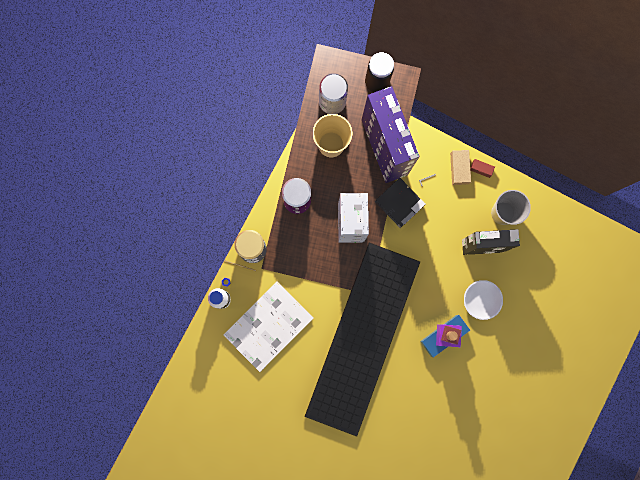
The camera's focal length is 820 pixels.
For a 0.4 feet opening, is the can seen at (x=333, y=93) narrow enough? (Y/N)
Y

